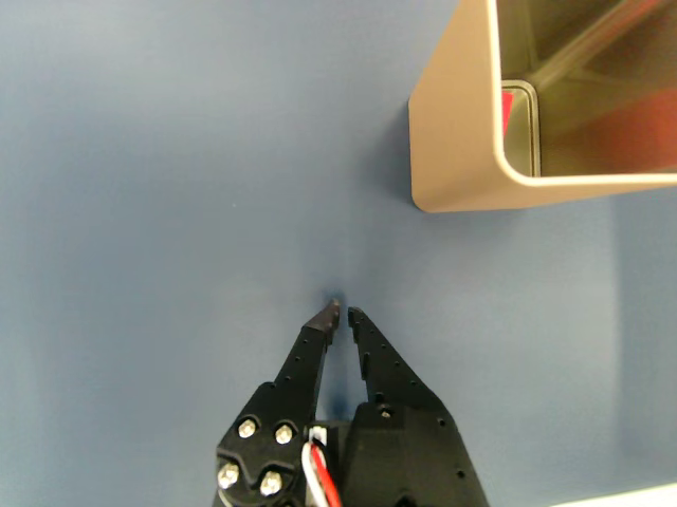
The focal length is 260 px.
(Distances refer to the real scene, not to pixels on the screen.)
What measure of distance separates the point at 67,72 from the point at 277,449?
25.4 centimetres

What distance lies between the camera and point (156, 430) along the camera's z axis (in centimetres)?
16.6

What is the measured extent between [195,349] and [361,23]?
0.754 ft

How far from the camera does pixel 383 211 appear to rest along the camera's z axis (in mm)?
161

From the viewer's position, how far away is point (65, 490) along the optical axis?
0.550ft

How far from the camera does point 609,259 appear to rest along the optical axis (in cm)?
15.7

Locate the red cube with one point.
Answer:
[506,107]

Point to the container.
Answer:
(465,127)

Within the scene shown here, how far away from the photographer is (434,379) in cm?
16.0

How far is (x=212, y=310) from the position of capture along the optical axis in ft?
0.540

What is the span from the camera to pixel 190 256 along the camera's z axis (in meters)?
0.165

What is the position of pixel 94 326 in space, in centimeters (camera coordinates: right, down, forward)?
(-15.2, 4.7, 16.7)

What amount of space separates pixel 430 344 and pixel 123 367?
195 mm

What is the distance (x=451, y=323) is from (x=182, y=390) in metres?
0.174

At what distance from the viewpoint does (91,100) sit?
6.54 inches

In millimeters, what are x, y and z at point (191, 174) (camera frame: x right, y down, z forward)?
(-88, -50, 165)
